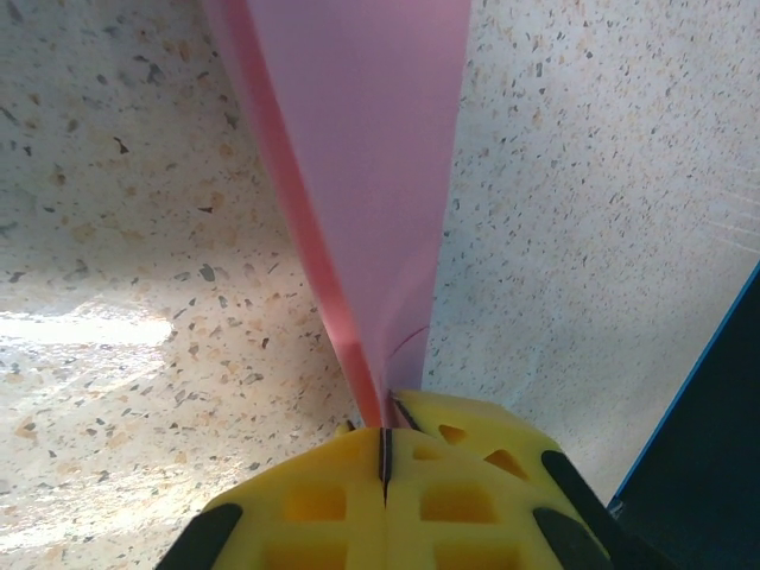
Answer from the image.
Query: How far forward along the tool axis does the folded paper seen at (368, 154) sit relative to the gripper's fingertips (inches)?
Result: 2.4
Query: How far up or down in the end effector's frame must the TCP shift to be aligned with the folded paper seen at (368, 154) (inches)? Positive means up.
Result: 1.8
